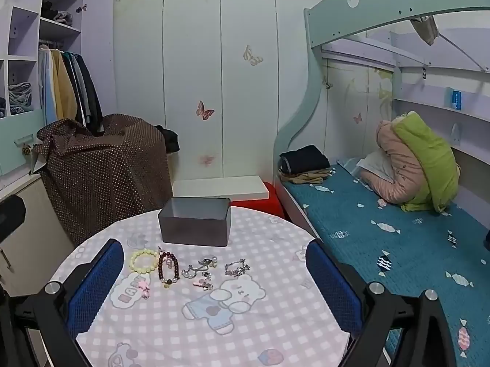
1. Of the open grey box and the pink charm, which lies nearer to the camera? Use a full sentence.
Looking at the open grey box and the pink charm, the camera sits closer to the pink charm.
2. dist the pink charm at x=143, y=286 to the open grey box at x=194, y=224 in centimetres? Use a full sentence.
As the crow flies, the pink charm to the open grey box is 16.0 cm.
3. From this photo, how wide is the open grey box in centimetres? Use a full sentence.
For the open grey box, the width is 14.8 cm.
